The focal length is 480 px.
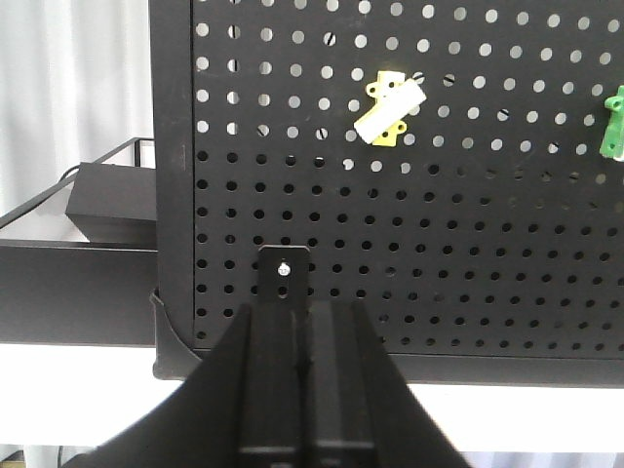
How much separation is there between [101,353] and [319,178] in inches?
7.56

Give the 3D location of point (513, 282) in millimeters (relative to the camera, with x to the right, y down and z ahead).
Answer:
(127, 42, 290)

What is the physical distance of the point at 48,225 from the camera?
0.344 m

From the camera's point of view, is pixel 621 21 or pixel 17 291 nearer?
pixel 621 21

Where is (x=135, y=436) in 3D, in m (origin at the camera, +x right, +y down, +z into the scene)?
(-0.023, 0.031, 0.067)

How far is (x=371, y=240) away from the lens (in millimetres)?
277

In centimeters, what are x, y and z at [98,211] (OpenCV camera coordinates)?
(-13.1, -0.1, 31.2)

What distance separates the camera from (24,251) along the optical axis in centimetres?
30.4

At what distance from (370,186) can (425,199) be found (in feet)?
0.116

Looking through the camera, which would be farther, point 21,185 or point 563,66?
point 21,185

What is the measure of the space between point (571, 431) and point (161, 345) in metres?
0.262

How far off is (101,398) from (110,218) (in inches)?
4.35

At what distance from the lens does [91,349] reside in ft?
1.069

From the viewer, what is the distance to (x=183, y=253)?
0.274 metres

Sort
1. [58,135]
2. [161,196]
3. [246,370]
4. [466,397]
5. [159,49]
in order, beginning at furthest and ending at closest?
[58,135], [466,397], [161,196], [159,49], [246,370]

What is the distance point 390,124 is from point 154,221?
0.166m

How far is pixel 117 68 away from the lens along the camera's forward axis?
0.956m

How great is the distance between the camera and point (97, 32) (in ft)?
3.021

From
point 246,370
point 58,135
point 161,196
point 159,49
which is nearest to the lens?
point 246,370

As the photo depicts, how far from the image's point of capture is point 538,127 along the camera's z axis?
259mm

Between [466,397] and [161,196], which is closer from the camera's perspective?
[161,196]

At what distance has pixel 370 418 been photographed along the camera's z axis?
0.073m

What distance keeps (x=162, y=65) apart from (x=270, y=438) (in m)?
0.211
